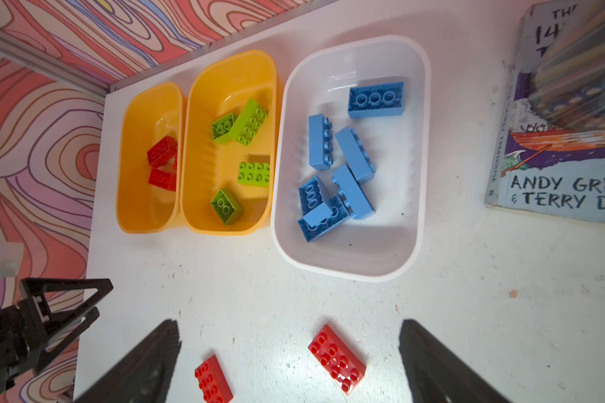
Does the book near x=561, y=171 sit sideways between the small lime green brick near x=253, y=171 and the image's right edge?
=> Yes.
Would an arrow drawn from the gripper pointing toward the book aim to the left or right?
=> Right.
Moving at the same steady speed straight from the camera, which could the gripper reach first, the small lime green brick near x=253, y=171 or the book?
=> The book.
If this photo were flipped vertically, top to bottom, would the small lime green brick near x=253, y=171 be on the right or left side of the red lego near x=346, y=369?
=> Left.
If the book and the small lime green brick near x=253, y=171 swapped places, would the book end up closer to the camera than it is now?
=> No.
